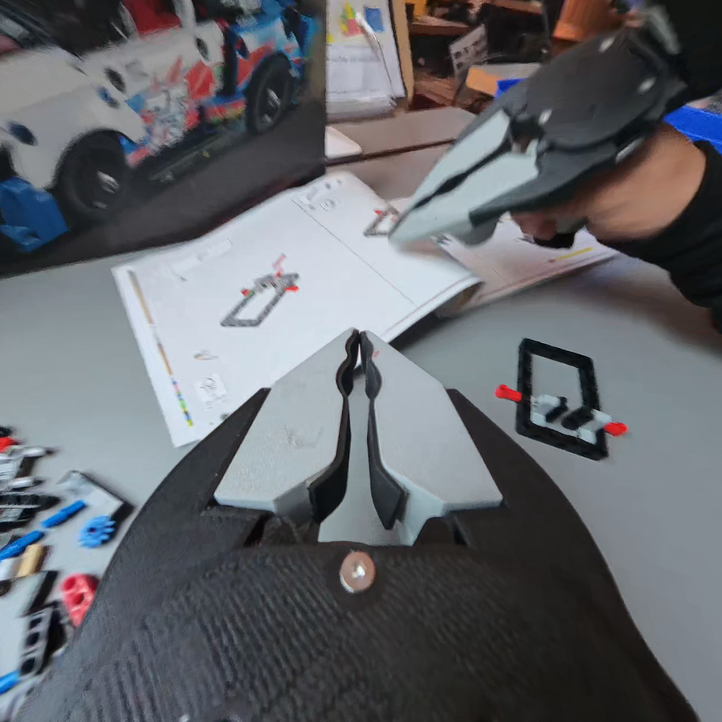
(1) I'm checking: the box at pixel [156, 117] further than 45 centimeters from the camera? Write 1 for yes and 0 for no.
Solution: 0
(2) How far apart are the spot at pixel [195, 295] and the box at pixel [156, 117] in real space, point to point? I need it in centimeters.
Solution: roughly 13.1 centimeters
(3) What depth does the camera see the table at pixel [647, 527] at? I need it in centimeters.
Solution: roughly 17.5 centimeters
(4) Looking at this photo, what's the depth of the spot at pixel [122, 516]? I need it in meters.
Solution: roughly 0.152 meters
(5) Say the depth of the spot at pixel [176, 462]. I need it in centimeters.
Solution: roughly 17.0 centimeters
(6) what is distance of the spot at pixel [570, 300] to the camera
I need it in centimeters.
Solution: roughly 29.9 centimeters
